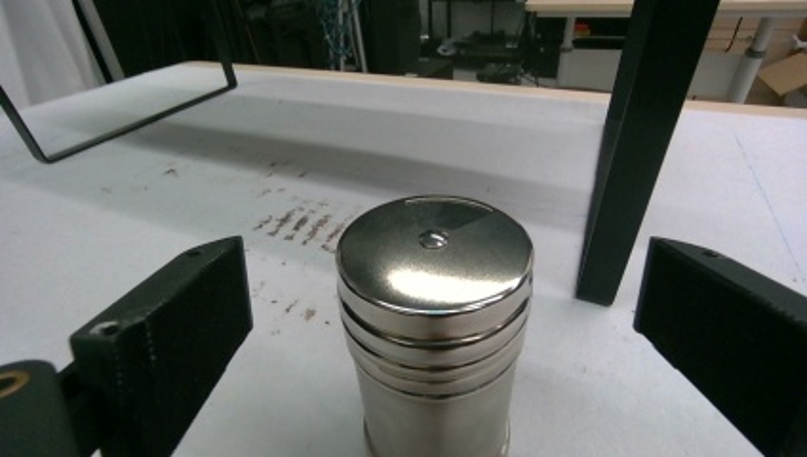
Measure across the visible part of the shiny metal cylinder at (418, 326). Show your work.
Real span ~ 3.7 cm
Endpoints: (343, 326), (526, 326)
Apparent span = 526 - 343 = 183 px
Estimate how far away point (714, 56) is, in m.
1.427
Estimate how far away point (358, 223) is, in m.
0.094
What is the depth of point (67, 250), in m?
0.227
